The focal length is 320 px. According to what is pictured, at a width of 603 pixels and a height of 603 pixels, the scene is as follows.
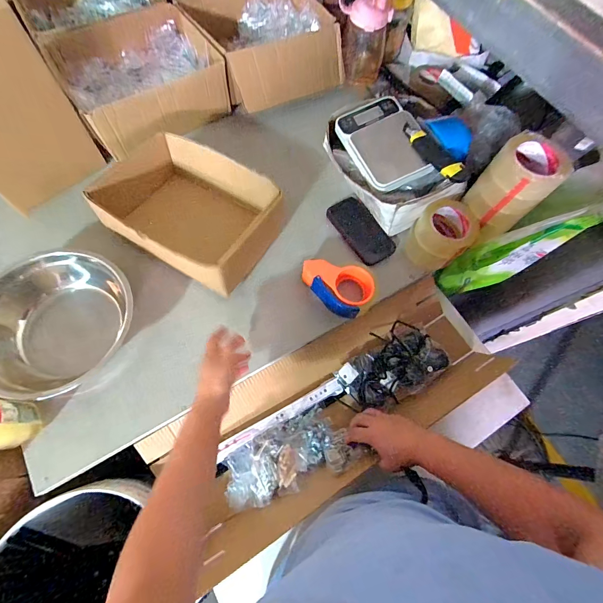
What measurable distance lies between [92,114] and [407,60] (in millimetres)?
861

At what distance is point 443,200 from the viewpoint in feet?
2.072

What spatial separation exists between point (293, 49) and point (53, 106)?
53.9cm

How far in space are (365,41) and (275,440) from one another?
103.1 cm

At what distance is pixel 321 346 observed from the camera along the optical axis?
25.70 inches

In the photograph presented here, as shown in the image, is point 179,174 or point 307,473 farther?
point 179,174

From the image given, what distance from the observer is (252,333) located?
0.597 m

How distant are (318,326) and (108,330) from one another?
389mm

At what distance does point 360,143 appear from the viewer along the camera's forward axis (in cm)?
67.3

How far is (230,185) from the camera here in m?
0.672

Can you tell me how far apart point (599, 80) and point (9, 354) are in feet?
3.318

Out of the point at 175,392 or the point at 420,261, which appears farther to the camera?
the point at 420,261

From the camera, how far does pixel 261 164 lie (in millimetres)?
882

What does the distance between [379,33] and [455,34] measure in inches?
10.09

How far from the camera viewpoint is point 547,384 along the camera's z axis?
3.269ft

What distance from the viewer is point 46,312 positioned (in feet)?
1.818

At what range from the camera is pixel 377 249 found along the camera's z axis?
698mm

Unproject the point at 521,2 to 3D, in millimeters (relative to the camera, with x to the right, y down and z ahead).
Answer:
(355, -481, 512)

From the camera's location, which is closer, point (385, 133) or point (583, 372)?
point (385, 133)

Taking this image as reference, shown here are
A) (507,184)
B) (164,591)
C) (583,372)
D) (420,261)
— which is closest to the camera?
(164,591)

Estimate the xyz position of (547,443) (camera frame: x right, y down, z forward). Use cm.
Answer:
(94.9, 54.6, 122.6)

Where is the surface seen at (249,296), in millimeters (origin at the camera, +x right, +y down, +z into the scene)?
(-102, -9, 619)

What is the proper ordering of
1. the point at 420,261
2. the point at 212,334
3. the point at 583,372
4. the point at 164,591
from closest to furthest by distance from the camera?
1. the point at 164,591
2. the point at 212,334
3. the point at 420,261
4. the point at 583,372
